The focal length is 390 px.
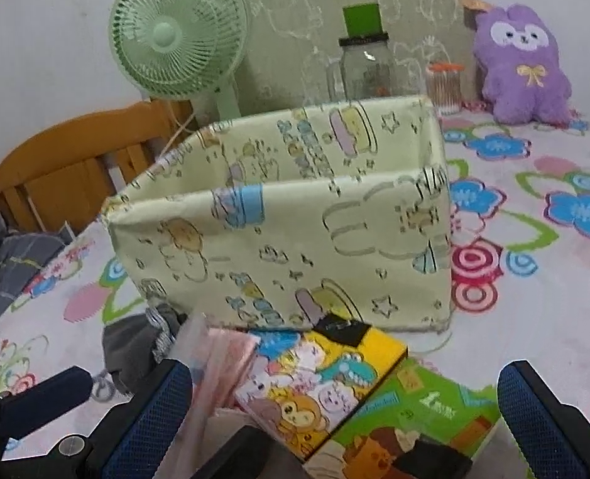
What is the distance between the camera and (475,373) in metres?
0.171

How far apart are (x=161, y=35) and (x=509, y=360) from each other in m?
0.523

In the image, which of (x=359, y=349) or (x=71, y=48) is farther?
(x=71, y=48)

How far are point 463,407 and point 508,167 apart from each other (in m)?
0.303

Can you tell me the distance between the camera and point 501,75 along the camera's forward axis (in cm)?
45.0

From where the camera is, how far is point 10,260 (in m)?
0.858

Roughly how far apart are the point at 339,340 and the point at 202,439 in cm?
8.3

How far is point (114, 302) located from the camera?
312 millimetres

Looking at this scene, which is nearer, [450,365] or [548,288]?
[450,365]

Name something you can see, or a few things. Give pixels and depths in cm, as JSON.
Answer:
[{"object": "green tissue pack", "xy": [409, 447], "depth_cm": 12.6}, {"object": "cartoon tissue pack", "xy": [316, 390], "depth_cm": 16.3}]

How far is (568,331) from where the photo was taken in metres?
0.172

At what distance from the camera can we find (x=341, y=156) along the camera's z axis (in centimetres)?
30.7

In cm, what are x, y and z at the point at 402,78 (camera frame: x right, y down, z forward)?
(18.0, -28.3, 61.4)

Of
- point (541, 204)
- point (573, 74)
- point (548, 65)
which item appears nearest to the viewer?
point (541, 204)

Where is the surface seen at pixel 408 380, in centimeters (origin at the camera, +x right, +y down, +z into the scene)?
(4.8, 6.1, 15.3)

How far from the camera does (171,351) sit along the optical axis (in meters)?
0.204

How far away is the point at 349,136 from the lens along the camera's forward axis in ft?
0.977

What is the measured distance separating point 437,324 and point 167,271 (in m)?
0.158
